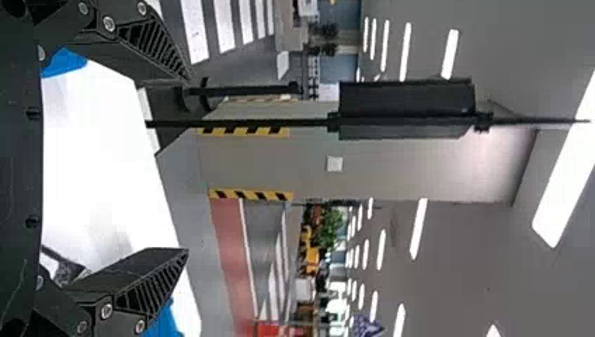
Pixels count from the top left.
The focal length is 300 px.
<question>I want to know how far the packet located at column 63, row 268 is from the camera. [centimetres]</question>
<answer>38.1 centimetres</answer>
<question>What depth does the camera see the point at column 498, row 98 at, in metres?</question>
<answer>2.805 metres</answer>
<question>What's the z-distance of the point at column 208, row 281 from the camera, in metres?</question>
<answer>2.912 metres</answer>
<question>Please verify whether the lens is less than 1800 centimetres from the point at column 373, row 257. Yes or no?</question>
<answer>Yes</answer>
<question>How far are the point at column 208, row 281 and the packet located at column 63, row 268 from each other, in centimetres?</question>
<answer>276.9 centimetres</answer>
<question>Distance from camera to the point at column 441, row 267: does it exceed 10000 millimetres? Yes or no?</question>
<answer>No</answer>
